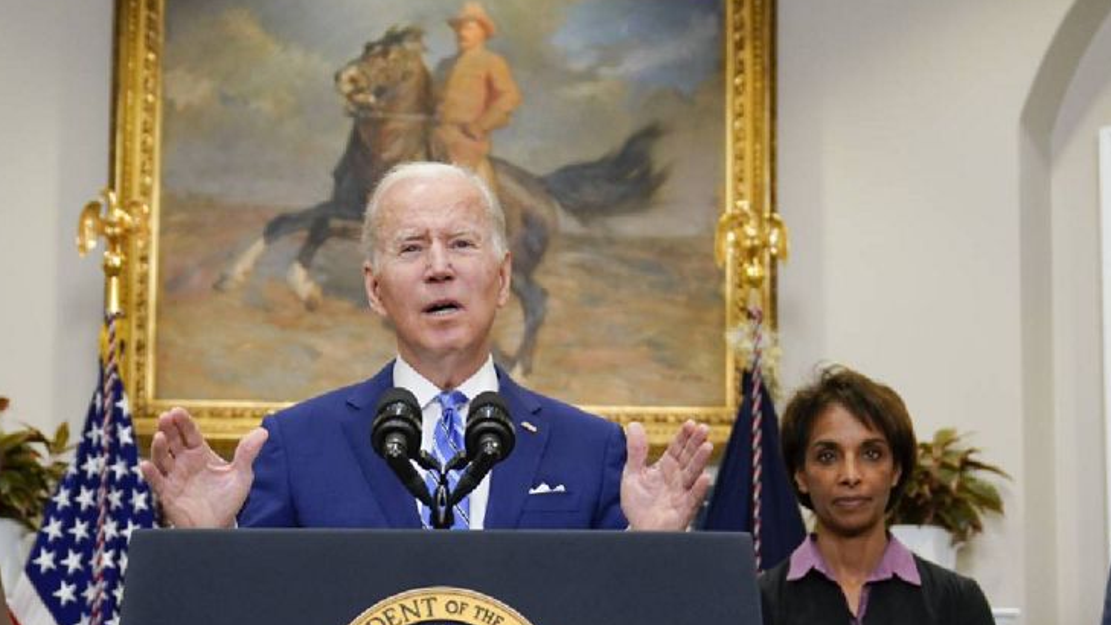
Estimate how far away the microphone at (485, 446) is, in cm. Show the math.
Opposite edges: (481, 392), (465, 498)
Real size across the view ≈ 11.0 cm
Size in pixels = √((481 − 465)² + (498 − 392)²) = 107 px
Focal length ≈ 2040 px
Distance = focal length × real size / size in pixels = 2040 × 11.0 / 107 = 209.7 cm
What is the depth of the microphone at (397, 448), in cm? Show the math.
Opposite edges: (398, 387), (413, 499)
Real size across the view ≈ 11.7 cm
Size in pixels = √((413 − 398)² + (499 − 387)²) = 113 px
Distance = focal length × real size / size in pixels = 2040 × 11.7 / 113 = 211.2 cm
